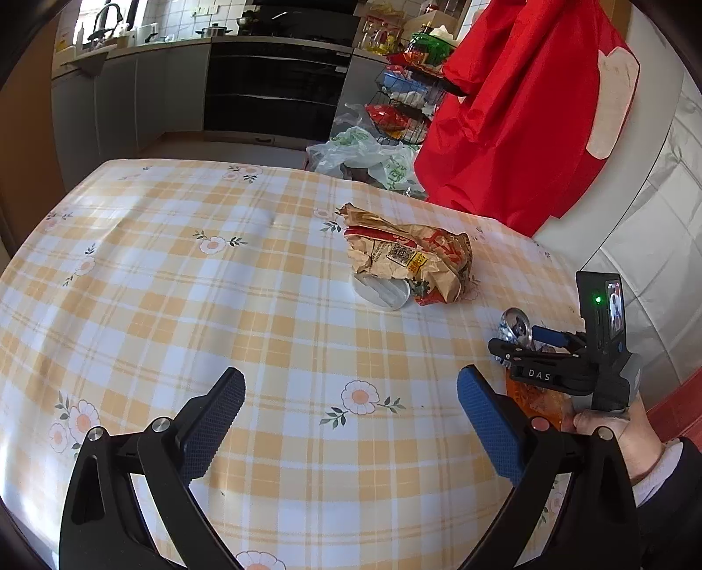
Q1. Give the depth of the spot at x=484, y=188 relative to the camera. Tell me briefly.
A1. The spot at x=484, y=188 sits about 0.451 metres away.

Q2. closer to camera: the spot at x=316, y=142 or the spot at x=385, y=341? Tell me briefly.
A2. The spot at x=385, y=341 is closer to the camera.

Q3. Along the viewing direction, how far away is the spot at x=265, y=203? Tell me briefly.
A3. The camera is 0.341 metres from the spot at x=265, y=203.

Q4. What's the camera's distance to the spot at x=534, y=322? Tell me briefly.
A4. It's roughly 0.334 metres from the lens.

Q5. How much deeper does the spot at x=248, y=319 sit in the image than the spot at x=281, y=490? Tell me briefly.
A5. 0.081 metres.

Q6. how far the spot at x=385, y=341 from the spot at x=316, y=142
Tell me briefly.
A6. Looks like 1.768 metres.

